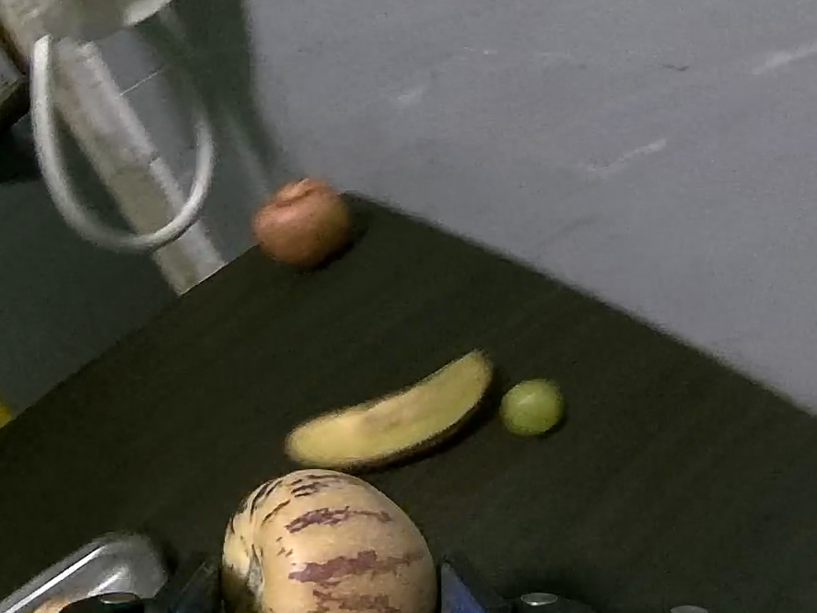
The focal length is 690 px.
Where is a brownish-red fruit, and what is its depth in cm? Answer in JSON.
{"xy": [303, 221], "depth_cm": 48.4}
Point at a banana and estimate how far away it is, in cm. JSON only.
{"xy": [390, 414], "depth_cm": 32.8}
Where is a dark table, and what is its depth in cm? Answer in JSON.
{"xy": [689, 506], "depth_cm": 25.7}
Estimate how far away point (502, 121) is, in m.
0.345
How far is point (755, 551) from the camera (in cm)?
23.0
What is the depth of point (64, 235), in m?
1.119
